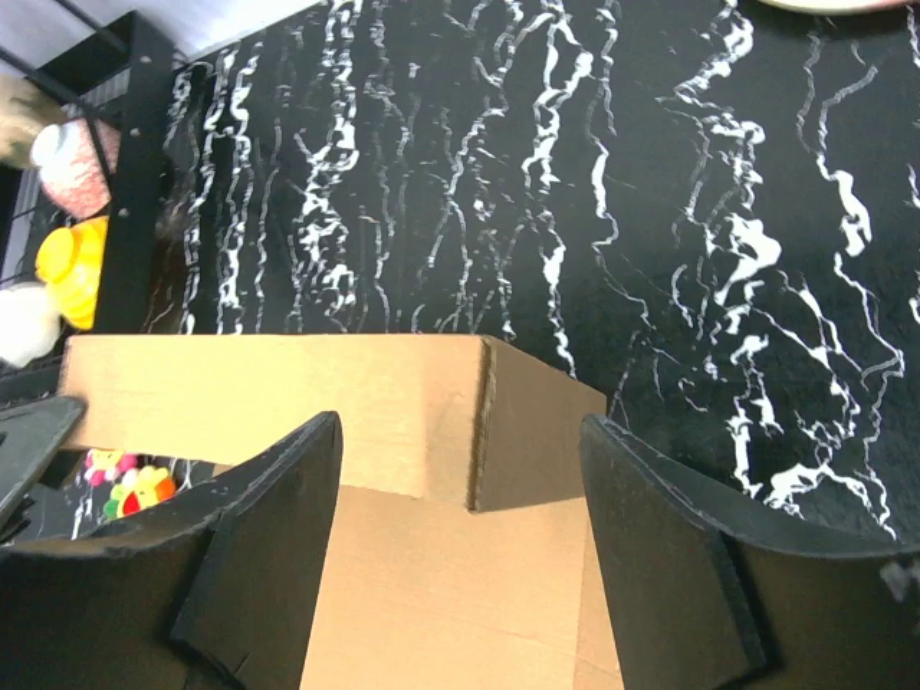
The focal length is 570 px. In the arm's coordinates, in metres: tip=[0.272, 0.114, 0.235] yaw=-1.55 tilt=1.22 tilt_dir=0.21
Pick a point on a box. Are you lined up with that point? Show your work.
Box: pixel (442, 595)
Where the gripper would land, going straight down: (631, 482)
Gap right in the picture: about -0.128 m
Gap up in the picture: about -0.068 m
Picture right, in the arm's axes = (cos(yaw), sin(yaw)) = (cos(-1.55), sin(-1.55)) = (0.021, -1.000)
Picture up, in the arm's axes = (-sin(yaw), cos(yaw)) = (1.000, 0.021)
Move = gap right * picture right + gap up * picture up = -0.128 * (0.021, -1.000) + (-0.068) * (1.000, 0.021) = (-0.071, 0.127) m
Target = tip + move = (0.272, 0.114) + (-0.071, 0.127) = (0.201, 0.241) m
Distance to move = sqrt((-0.071)^2 + 0.127^2) = 0.145 m
Lined up (within 0.02 m)? 0.145 >= 0.02, so no
